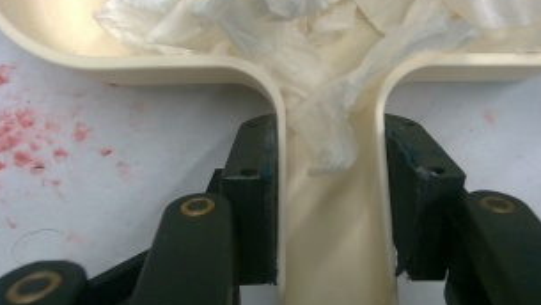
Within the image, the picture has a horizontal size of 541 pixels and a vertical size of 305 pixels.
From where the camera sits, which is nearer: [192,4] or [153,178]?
[192,4]

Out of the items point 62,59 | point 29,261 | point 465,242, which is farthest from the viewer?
point 29,261

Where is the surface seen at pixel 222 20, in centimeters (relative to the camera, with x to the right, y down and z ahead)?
(-1.1, -3.0, 9.1)

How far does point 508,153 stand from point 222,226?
9.3 centimetres

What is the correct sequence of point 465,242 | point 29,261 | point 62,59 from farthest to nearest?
point 29,261, point 62,59, point 465,242

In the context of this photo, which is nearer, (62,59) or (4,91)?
(62,59)

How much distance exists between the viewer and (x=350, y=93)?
0.315 ft

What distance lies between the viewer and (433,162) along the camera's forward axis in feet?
0.240

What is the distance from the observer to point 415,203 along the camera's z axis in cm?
7.1

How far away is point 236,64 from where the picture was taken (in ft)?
0.287

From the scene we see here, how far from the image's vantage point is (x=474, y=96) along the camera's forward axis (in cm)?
11.3

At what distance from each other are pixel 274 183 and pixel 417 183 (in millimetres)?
28

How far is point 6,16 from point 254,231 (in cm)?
7.3

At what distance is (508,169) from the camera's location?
4.33 inches

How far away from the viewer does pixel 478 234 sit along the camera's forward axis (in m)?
0.060

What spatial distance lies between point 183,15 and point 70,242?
0.070 metres

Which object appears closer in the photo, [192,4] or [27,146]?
[192,4]

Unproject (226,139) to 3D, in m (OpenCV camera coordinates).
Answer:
(-0.013, -0.004, 0.115)

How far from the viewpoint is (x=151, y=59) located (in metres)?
0.087

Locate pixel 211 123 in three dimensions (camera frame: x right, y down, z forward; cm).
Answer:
(-1.7, -0.8, 11.6)

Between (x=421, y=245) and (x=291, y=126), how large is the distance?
1.72 inches

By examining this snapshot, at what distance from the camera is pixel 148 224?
0.112 metres

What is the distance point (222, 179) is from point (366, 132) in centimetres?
4.0
